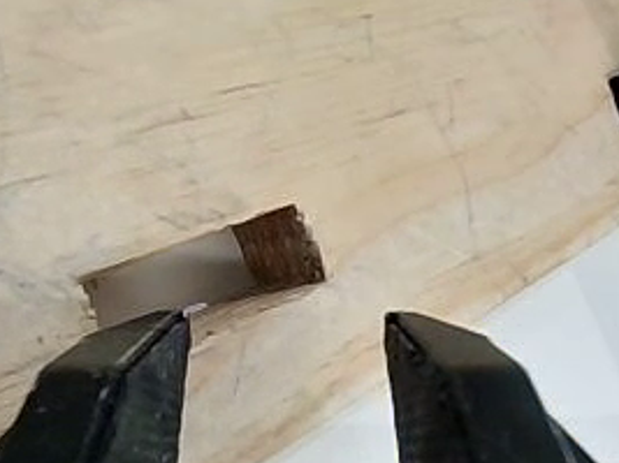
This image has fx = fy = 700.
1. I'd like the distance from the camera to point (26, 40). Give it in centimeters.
Its depth is about 10.8 cm.
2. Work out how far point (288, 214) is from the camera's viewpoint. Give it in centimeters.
The camera is 12.3 cm from point (288, 214).
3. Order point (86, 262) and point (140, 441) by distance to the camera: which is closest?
Point (140, 441) is nearer the lens.
